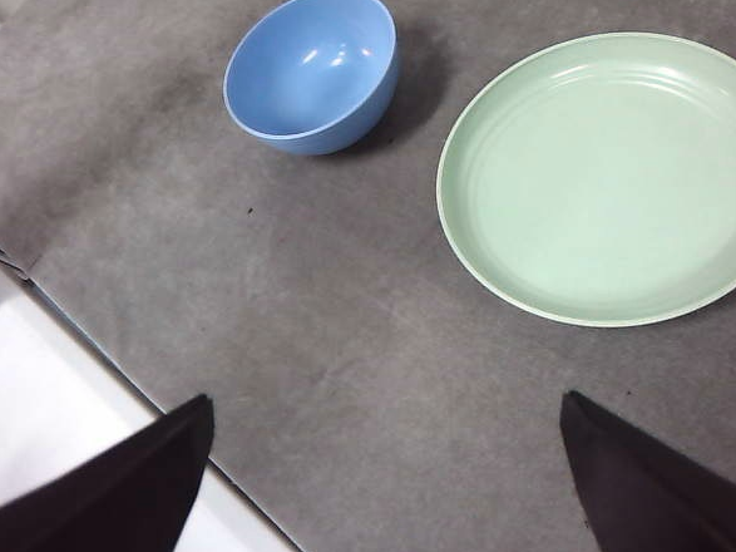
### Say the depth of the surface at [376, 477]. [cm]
33.2 cm.

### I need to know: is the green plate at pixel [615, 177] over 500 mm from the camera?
No.

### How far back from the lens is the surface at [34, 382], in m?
0.455 m.

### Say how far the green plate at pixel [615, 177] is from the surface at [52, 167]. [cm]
50.2 cm.

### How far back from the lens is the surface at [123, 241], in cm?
48.2 cm.

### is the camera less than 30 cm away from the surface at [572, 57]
No.

